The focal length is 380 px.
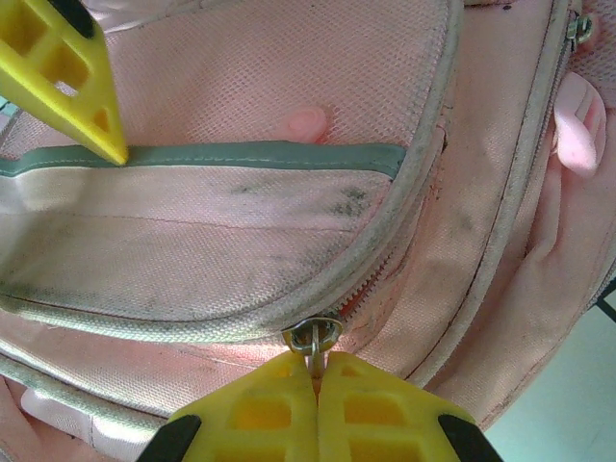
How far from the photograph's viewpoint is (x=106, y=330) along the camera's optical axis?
92mm

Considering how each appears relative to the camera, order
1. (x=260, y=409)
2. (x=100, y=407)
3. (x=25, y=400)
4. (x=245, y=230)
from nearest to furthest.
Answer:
(x=260, y=409) < (x=245, y=230) < (x=100, y=407) < (x=25, y=400)

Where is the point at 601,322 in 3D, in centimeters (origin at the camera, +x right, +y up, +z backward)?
(12.9, -3.9, -16.6)

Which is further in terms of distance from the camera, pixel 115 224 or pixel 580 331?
pixel 580 331

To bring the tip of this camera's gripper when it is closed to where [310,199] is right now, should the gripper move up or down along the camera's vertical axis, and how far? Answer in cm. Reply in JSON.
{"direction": "up", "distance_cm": 4.3}

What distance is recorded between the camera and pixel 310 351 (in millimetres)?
82

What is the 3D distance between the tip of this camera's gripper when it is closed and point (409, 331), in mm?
30

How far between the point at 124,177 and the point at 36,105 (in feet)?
0.10

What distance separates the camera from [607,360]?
161mm

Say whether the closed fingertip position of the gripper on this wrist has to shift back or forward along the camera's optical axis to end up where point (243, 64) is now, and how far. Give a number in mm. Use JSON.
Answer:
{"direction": "forward", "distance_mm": 23}

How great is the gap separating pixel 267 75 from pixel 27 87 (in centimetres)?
6.1

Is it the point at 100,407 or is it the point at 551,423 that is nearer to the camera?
the point at 100,407

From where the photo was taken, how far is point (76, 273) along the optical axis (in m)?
0.11

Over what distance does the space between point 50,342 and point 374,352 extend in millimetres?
101

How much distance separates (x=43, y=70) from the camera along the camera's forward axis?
0.323 feet

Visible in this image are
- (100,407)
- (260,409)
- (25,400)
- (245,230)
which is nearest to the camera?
(260,409)

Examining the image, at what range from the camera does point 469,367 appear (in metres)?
0.12

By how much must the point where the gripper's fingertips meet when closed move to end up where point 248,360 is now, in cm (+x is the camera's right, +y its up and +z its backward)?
(-1.8, 0.1, -0.9)

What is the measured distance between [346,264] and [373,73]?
0.05 meters

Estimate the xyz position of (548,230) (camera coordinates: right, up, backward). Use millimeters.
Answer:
(75, 1, -118)

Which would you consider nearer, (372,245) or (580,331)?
(372,245)

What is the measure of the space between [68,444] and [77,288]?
0.09 meters

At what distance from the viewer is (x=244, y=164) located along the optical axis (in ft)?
0.34

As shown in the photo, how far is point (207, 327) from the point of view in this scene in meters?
0.08

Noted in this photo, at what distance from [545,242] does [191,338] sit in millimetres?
107

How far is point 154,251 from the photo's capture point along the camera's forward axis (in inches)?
3.95

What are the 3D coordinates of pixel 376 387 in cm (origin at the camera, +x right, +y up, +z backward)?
(1.3, -2.9, -7.2)
